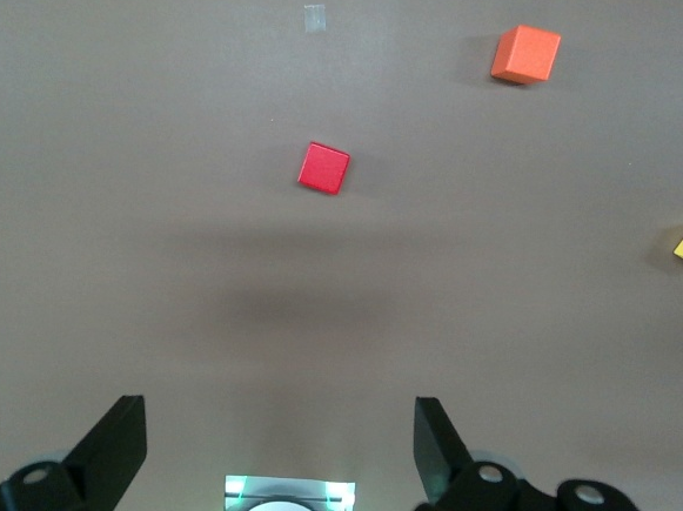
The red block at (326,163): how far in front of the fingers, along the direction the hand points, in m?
0.395 metres
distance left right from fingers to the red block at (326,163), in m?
0.029 metres right
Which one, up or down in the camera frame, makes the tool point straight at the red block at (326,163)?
up
